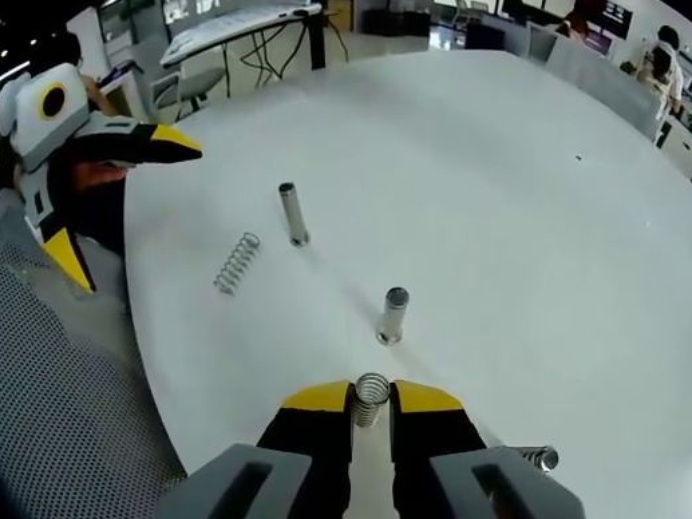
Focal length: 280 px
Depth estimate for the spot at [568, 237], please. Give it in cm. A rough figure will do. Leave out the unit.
23
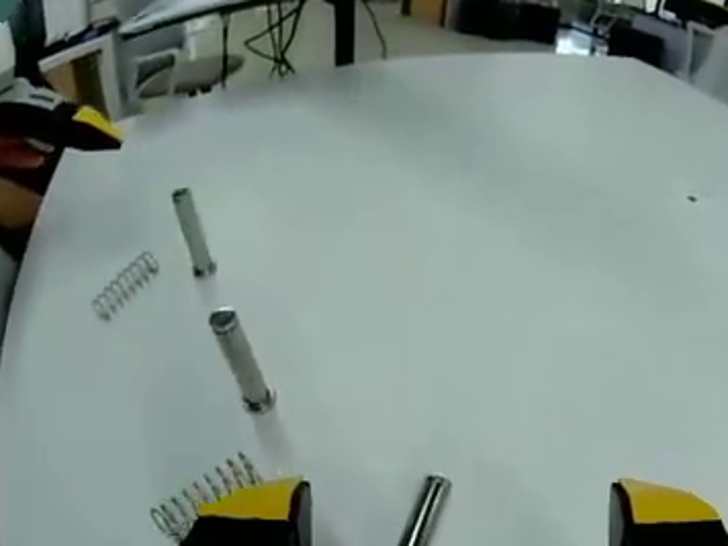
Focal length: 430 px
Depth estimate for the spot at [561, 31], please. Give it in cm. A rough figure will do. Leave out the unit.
411
